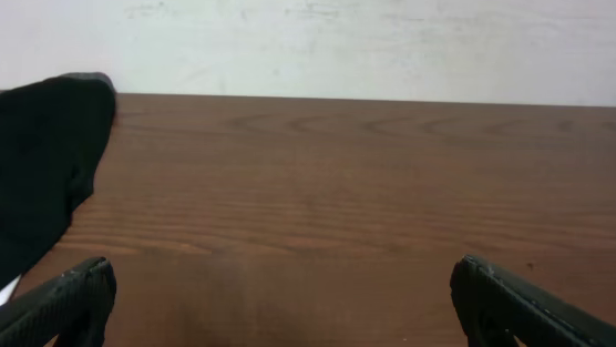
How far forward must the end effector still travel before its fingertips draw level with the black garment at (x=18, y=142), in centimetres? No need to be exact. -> 30 cm
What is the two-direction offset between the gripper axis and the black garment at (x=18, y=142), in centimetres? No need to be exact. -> 31 cm to the left / 10 cm down
